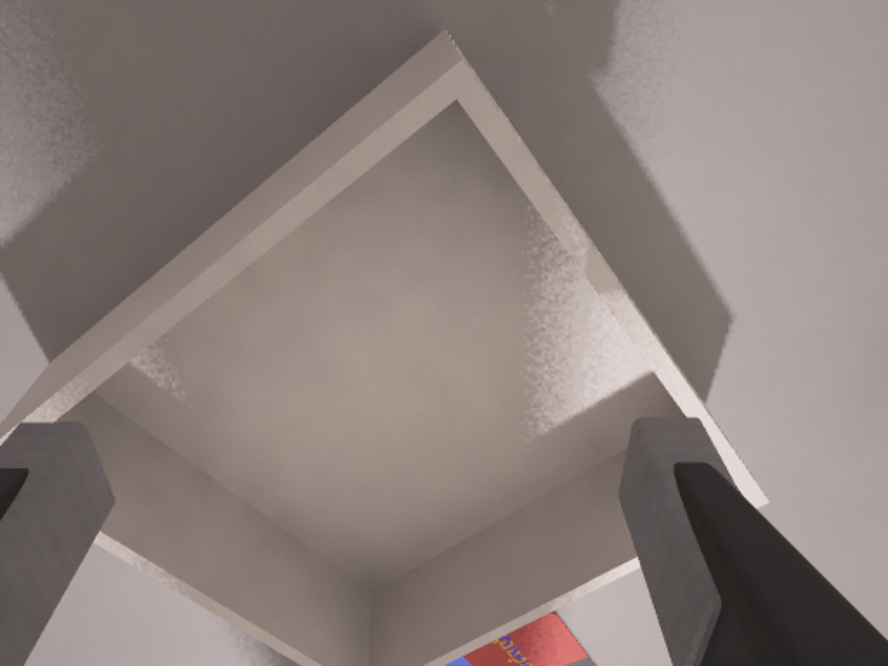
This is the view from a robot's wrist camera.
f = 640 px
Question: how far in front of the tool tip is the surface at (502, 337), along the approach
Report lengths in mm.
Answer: approximately 51 mm

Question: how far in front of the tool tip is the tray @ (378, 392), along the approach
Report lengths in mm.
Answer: approximately 49 mm

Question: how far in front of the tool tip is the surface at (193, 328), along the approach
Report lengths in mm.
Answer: approximately 47 mm

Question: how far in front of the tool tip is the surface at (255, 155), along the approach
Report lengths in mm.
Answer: approximately 52 mm

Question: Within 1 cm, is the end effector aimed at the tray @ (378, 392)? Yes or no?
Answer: no

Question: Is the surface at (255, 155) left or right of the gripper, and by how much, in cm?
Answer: left: 2.3 cm

